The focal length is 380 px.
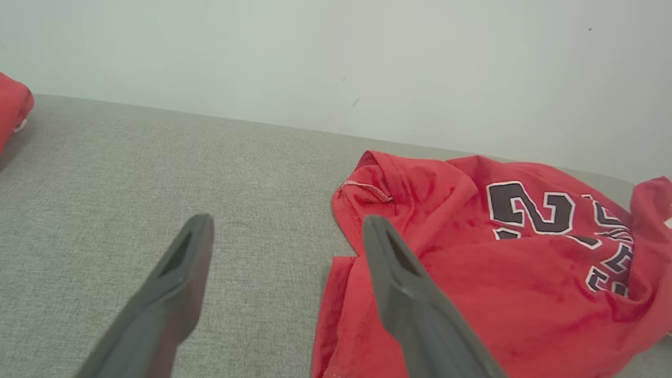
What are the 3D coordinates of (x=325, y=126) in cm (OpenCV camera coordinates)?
(-2.0, -11.5, 70.0)

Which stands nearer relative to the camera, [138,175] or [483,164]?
[138,175]

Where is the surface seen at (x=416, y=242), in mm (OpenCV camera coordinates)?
(55, 38, 268)

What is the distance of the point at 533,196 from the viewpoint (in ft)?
1.199

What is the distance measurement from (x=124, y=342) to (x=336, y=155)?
0.372 meters

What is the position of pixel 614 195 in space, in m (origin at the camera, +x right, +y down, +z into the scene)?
(0.373, 0.011, 0.552)

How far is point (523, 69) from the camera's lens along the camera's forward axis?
0.740 m

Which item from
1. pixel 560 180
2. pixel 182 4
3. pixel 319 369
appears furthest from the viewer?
pixel 182 4

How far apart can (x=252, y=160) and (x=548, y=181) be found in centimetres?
27.5

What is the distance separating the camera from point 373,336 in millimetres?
203

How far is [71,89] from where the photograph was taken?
1.824 ft

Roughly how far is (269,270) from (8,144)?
26.7cm

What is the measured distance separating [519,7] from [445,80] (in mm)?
158

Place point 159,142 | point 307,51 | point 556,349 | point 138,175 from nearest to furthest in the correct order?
point 556,349
point 138,175
point 159,142
point 307,51

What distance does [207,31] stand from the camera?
57.6cm

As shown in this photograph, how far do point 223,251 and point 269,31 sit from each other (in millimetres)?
464

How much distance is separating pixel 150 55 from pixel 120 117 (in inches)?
9.25

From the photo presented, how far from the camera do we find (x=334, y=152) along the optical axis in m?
0.432

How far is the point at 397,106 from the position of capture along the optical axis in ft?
2.352

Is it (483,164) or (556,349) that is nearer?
(556,349)

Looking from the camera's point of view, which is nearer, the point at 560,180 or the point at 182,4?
the point at 560,180

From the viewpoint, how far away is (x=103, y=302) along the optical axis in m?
0.187

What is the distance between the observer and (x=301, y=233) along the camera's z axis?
0.279 m
